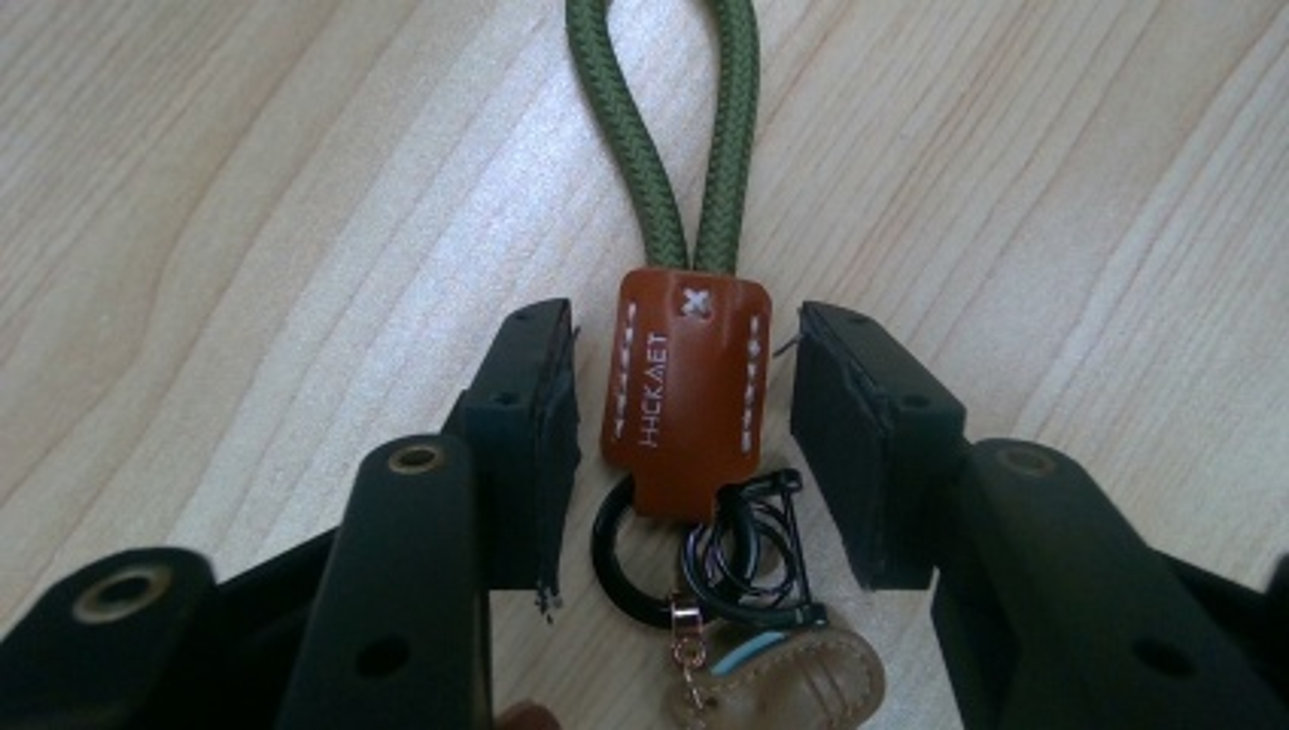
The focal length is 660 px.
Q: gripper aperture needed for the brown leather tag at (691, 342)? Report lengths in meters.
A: About 0.025 meters across.
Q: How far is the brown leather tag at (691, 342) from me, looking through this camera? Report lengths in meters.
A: Around 0.105 meters.
